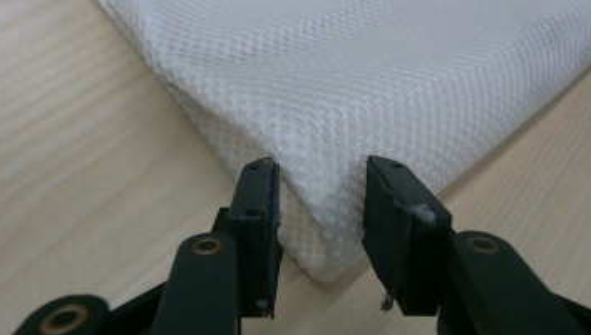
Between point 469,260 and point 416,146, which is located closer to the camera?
point 469,260

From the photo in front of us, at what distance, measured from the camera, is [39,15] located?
0.16 metres

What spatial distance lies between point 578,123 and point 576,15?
5.7 centimetres

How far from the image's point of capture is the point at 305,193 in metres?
0.10

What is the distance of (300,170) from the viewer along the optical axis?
0.10m

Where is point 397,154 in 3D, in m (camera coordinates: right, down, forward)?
(0.032, -0.004, 0.115)

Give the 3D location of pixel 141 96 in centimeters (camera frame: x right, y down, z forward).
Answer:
(-6.4, -3.0, 15.0)

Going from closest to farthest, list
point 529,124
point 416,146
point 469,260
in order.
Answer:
point 469,260
point 416,146
point 529,124

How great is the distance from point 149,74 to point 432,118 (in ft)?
0.39

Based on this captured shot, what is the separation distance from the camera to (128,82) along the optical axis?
0.497 ft

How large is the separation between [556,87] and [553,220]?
0.07 meters

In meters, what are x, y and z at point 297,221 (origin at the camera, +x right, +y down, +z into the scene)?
(0.000, 0.016, 0.106)

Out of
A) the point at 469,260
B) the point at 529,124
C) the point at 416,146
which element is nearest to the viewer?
the point at 469,260

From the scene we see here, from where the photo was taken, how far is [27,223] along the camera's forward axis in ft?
0.39

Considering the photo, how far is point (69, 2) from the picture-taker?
0.17 m

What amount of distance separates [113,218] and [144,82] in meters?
0.06

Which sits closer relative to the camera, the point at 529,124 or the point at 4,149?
the point at 4,149

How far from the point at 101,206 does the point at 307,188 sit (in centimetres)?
7.7

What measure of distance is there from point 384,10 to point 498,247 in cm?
14.4

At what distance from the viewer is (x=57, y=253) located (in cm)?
11.7

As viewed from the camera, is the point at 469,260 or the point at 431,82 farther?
the point at 431,82

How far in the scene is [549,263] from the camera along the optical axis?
143mm

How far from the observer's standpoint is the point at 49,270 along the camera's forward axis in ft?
0.38
